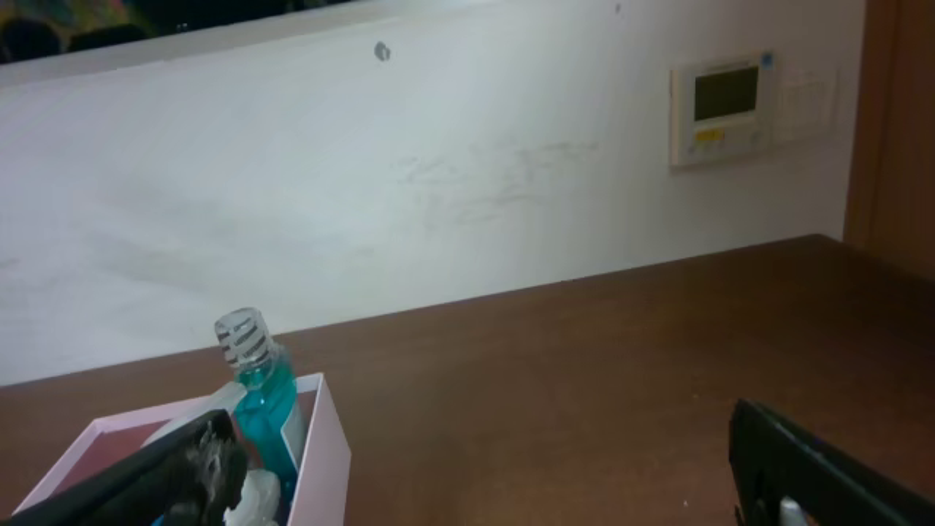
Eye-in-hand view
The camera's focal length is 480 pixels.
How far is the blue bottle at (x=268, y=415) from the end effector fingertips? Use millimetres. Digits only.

272

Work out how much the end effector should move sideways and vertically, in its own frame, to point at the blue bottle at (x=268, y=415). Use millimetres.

left: 134, then down: 158

